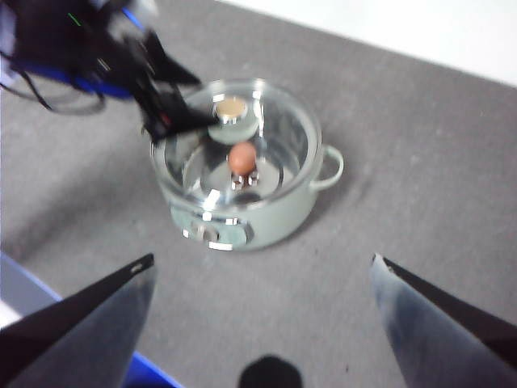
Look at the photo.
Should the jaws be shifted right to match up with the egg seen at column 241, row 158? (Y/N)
N

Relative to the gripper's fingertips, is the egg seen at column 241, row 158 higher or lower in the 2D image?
The egg seen at column 241, row 158 is higher in the 2D image.

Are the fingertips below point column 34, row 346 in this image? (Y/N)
N.

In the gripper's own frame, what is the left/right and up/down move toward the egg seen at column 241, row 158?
You'd move 1.3 in left and 3.1 in down.

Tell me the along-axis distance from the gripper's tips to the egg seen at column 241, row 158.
Looks like 16.6 in.

